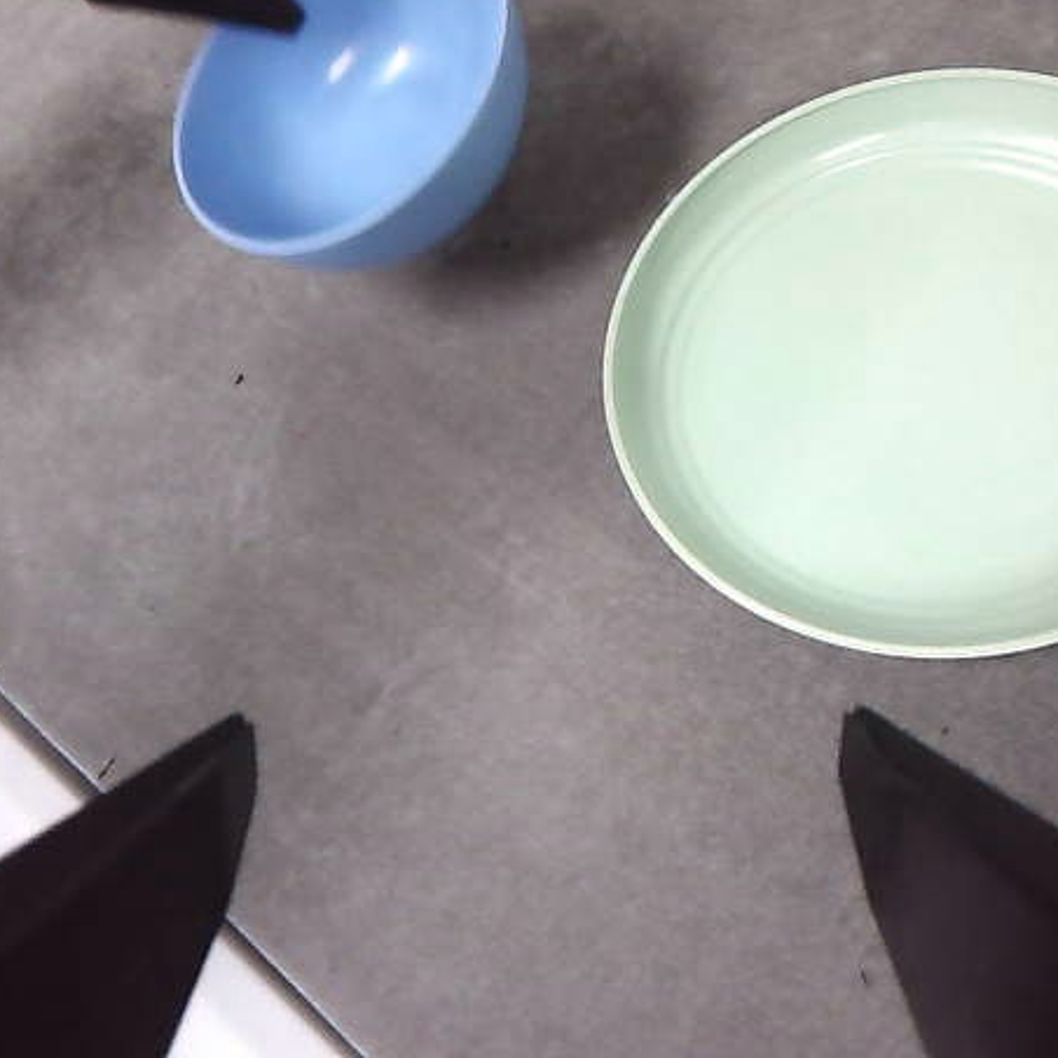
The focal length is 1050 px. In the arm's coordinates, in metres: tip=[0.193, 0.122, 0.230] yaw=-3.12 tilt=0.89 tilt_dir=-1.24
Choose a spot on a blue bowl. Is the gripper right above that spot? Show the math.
Blue bowl: at (338, 143)
Going straight down, the gripper lands at: (796, 908)
Error right in the picture ≈ -0.157 m
Error up in the picture ≈ 0.300 m
Picture right, in the arm's axes = (cos(yaw), sin(yaw)) = (cos(-3.12), sin(-3.12)) = (-1.000, -0.022)
Picture up, in the arm's axes = (-sin(yaw), cos(yaw)) = (0.022, -1.000)
Move = error right × picture right + error up × picture up = -0.157 × (-1.000, -0.022) + 0.300 × (0.022, -1.000) = (0.164, -0.297) m
New position = tip + move = (0.193, 0.122) + (0.164, -0.297) = (0.357, -0.175) m
Length of the move = √(0.164² + (-0.297)²) = 0.339 m
Lined up (within 0.02 m)? 0.339 ≥ 0.02, so no
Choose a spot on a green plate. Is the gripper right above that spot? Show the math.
Green plate: at (942, 385)
Going straight down, the gripper lands at: (796, 908)
Error right in the picture ≈ 0.061 m
Error up in the picture ≈ 0.155 m
Picture right, in the arm's axes = (cos(yaw), sin(yaw)) = (cos(-3.12), sin(-3.12)) = (-1.000, -0.022)
Picture up, in the arm's axes = (-sin(yaw), cos(yaw)) = (0.022, -1.000)
Move = error right × picture right + error up × picture up = 0.061 × (-1.000, -0.022) + 0.155 × (0.022, -1.000) = (-0.058, -0.156) m
New position = tip + move = (0.193, 0.122) + (-0.058, -0.156) = (0.135, -0.034) m
Length of the move = √((-0.058)² + (-0.156)²) = 0.166 m
Lined up (within 0.02 m)? 0.166 ≥ 0.02, so no
